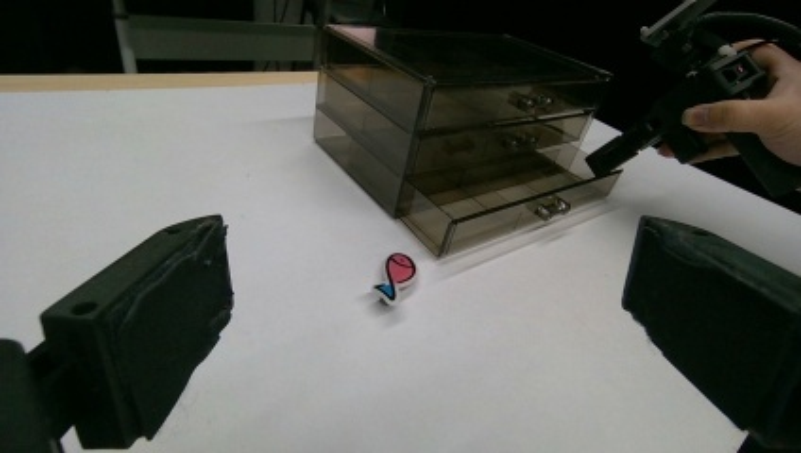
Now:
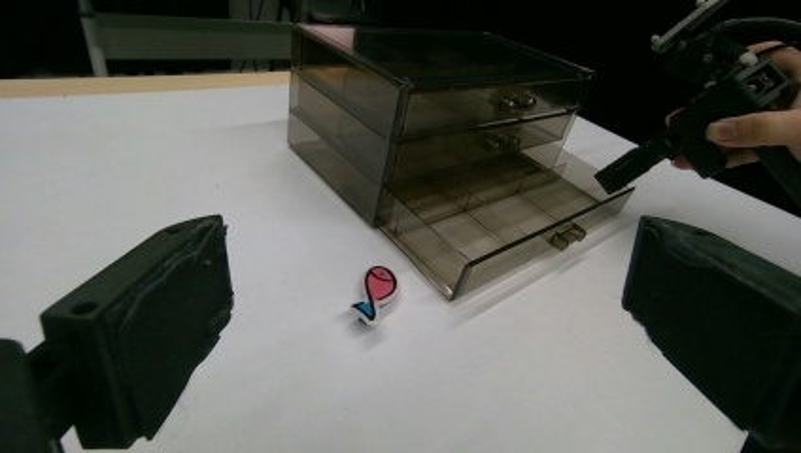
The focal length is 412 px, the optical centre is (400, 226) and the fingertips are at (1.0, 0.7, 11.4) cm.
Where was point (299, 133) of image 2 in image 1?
[325, 128]
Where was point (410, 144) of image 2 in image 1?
[432, 139]
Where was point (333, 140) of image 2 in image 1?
[358, 135]
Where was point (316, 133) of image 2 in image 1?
[342, 128]
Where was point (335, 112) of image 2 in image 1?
[361, 108]
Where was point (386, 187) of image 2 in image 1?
[407, 180]
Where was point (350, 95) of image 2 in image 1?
[376, 92]
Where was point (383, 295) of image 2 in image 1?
[403, 278]
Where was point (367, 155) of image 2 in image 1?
[390, 149]
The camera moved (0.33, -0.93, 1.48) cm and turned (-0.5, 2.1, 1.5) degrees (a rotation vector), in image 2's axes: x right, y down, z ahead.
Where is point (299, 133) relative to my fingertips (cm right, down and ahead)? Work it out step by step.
Match in image 1: (325, 128)
Lens distortion: small
With the camera's turn undone = (325, 128) rotated by (0.5, -2.1, -1.5) degrees = (306, 126)
Shift in x = 306 − 299 = 7 px, too small to triangulate
Depth ≈ 34.2 cm
Right of the camera = (x − centre x) × depth / focal length = (299 − 400) × 34.2 / 412 = -8.4 cm
Down from the camera = (y − centre y) × depth / focal length = (133 − 226) × 34.2 / 412 = -7.7 cm
Offset = (right, down, depth) − fingertips = (-8.4, -7.7, 34.2) − (1.0, 0.7, 11.4) = (-9.4, -8.4, 22.8) cm
Would closing now pinch that exact spot? no
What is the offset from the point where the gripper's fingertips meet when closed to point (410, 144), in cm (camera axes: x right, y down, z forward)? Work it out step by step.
Match in image 1: (432, 139)
Lens distortion: small
With the camera's turn undone = (432, 139) rotated by (0.5, -2.1, -1.5) degrees = (415, 135)
Shift in y = 135 − 144 = -9 px, too small to triangulate
Depth ≈ 26.7 cm
Right of the camera = (x − centre x) × depth / focal length = (410 − 400) × 26.7 / 412 = 0.6 cm
Down from the camera = (y − centre y) × depth / focal length = (144 − 226) × 26.7 / 412 = -5.3 cm
Offset = (right, down, depth) − fingertips = (0.6, -5.3, 26.7) − (1.0, 0.7, 11.4) = (-0.4, -6.0, 15.3) cm
Would closing now pinch that exact spot? no
